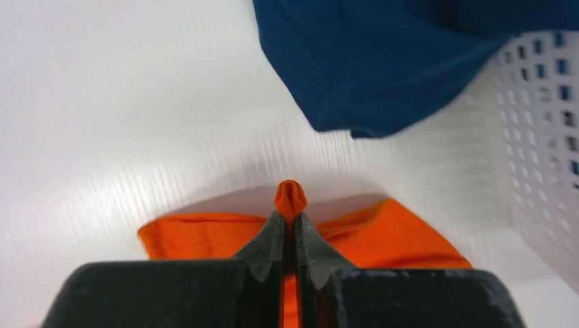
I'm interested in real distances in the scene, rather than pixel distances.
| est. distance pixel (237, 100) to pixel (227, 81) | 1.3 cm |
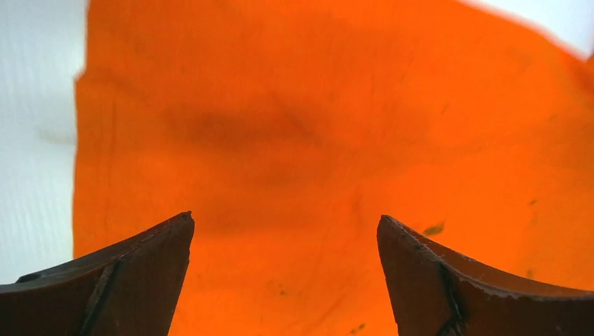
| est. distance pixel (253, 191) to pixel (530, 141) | 24.8 cm |
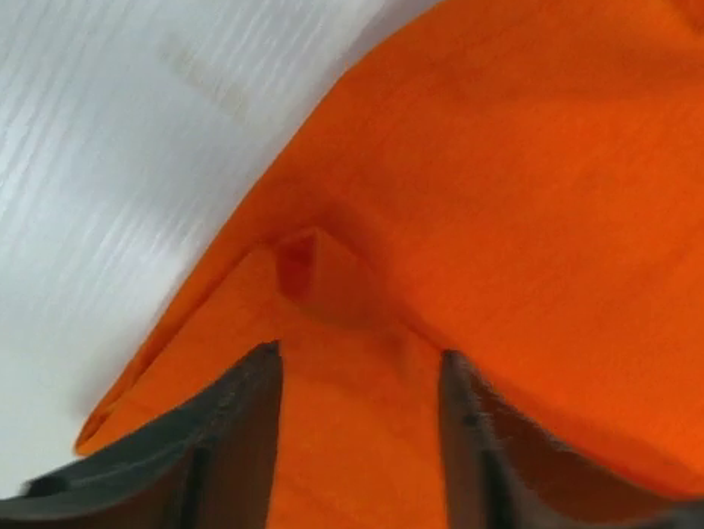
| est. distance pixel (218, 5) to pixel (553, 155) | 9.7 cm |
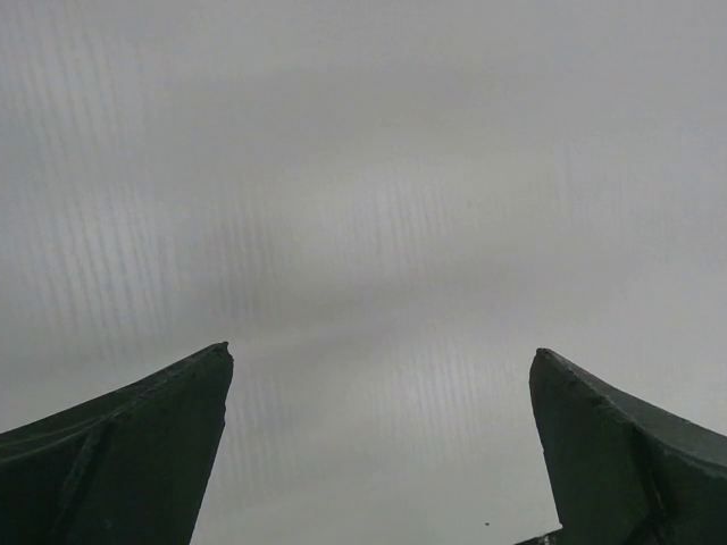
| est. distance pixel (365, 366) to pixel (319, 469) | 5.7 cm |
